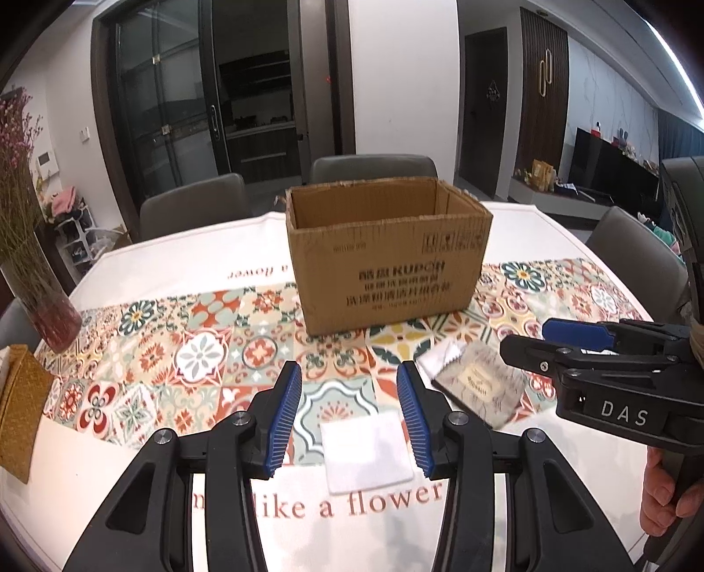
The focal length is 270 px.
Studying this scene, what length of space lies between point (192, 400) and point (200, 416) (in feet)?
0.089

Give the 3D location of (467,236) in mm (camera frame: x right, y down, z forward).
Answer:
(135, -70, 280)

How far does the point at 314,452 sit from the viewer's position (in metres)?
0.236

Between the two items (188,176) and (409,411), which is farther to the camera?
(188,176)

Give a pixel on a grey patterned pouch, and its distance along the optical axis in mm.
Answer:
[480,387], 262 mm

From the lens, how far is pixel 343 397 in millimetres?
283

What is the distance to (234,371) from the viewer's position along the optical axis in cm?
31.1

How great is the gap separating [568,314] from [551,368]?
0.372 m

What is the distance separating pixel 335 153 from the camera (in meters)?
1.423

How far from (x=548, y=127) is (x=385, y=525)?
3.144m

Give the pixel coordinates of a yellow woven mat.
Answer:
(18, 409)

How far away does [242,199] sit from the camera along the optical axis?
26.23 inches

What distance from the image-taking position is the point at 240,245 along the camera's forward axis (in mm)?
548

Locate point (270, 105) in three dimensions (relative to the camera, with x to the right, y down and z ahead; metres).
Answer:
(-1.006, -2.500, 2.728)

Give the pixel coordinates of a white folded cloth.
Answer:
(365, 451)

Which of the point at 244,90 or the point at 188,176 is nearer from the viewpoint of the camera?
the point at 188,176

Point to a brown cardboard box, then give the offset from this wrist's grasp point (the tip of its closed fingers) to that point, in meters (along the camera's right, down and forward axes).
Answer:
(387, 260), offset (0.042, -0.076, 0.153)

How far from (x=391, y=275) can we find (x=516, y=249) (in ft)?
1.257

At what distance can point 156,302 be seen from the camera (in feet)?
1.379

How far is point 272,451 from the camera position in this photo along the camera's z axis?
7.2cm

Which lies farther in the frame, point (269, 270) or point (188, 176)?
point (188, 176)
